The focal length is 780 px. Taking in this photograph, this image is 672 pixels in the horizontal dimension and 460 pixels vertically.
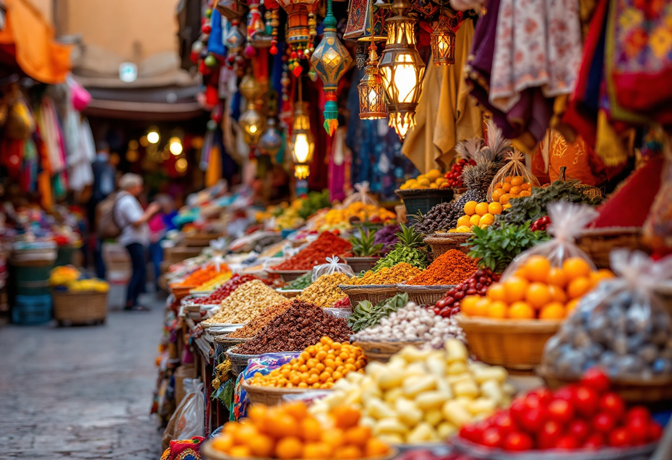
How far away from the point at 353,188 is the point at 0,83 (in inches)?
230

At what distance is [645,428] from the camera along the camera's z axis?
183cm

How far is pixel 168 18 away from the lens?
19109mm

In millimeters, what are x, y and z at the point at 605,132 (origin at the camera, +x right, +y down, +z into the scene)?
(787, -283, 2289)

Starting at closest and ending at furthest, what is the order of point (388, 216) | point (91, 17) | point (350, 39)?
point (350, 39) < point (388, 216) < point (91, 17)

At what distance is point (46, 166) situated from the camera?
500 inches

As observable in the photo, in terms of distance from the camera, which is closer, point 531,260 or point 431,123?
point 531,260

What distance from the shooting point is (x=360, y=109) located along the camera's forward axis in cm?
442

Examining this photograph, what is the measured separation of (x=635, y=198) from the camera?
254 cm

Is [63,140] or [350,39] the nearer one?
[350,39]

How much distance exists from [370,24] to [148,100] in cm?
1367

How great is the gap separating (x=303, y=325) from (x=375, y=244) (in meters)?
1.64

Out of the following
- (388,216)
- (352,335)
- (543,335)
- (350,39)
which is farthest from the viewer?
(388,216)

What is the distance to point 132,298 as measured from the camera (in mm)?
12883

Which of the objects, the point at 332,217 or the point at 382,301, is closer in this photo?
the point at 382,301

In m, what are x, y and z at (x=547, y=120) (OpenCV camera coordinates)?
(0.68, -0.35, 2.50)

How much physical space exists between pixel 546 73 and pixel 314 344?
1.56m

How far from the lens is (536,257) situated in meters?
2.35

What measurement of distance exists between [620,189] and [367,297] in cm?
140

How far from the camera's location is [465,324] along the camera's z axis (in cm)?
232

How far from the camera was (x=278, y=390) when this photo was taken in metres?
2.75

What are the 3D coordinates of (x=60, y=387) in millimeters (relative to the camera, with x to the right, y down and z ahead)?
(-2480, 1420, 7051)

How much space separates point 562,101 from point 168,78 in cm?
1590
